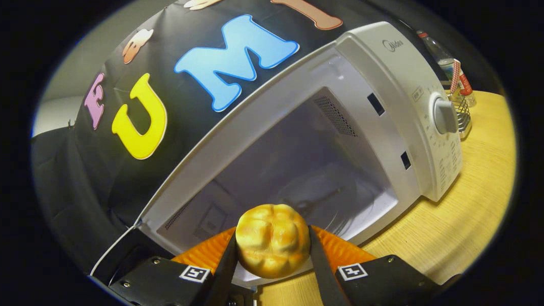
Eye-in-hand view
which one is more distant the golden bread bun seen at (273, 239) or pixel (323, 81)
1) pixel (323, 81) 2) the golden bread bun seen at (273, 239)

1

